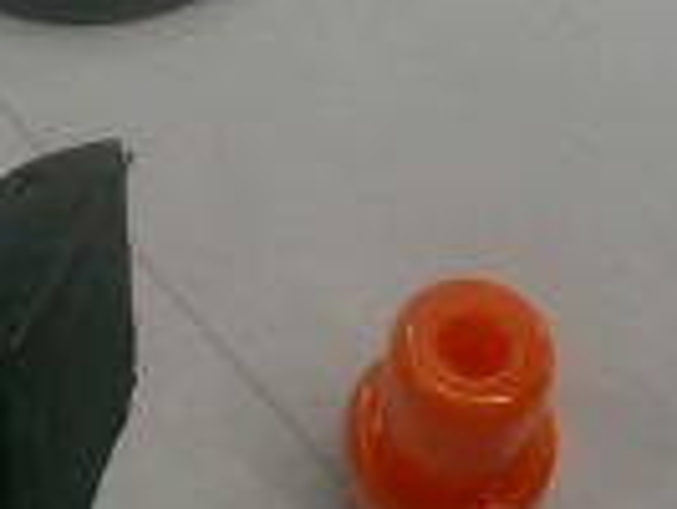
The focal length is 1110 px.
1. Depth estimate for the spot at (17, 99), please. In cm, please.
About 18.2 cm
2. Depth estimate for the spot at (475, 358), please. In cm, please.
About 12.2 cm
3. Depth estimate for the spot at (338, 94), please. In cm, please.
About 18.4 cm
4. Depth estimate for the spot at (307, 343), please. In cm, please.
About 15.9 cm
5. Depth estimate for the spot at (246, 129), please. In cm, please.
About 17.9 cm
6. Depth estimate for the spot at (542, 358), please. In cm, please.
About 11.8 cm
